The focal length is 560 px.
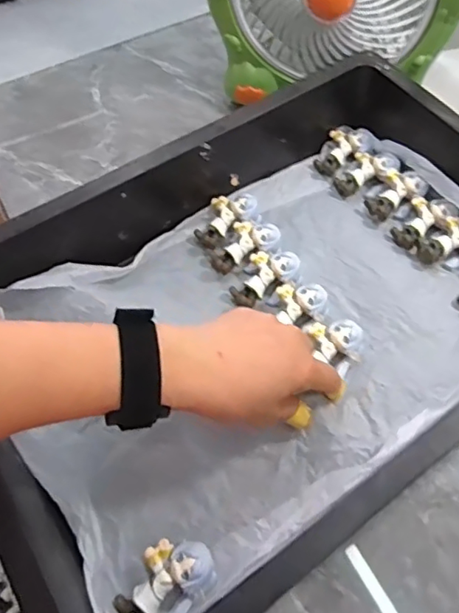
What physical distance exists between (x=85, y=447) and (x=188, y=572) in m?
0.123

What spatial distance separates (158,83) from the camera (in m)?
0.638

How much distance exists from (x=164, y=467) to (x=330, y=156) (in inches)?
12.48

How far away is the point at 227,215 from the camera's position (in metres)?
0.498

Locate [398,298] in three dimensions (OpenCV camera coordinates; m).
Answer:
(0.143, -0.007, 0.464)

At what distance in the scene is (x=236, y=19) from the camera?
1.689ft

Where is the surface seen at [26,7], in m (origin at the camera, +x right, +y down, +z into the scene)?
(-0.271, -0.401, 0.752)

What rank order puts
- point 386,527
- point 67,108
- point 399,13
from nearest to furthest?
point 386,527
point 399,13
point 67,108

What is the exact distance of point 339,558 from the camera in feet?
1.253

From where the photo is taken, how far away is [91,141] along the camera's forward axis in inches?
23.43

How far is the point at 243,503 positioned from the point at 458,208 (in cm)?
29.9

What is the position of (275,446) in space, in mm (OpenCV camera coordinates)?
(34, 101, 414)

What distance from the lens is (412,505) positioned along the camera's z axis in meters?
0.398

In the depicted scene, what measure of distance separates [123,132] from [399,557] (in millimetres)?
470

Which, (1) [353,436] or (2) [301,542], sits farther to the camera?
(1) [353,436]

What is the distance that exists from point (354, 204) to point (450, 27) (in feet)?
0.579

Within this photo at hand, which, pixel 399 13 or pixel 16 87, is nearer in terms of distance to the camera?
pixel 399 13

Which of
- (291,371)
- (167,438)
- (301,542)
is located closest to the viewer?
(301,542)

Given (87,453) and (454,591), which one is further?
(87,453)

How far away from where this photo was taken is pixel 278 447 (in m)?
0.413

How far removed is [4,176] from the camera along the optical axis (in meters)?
0.595

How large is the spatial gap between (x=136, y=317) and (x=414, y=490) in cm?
23.6

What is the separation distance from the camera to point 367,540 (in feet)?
1.273
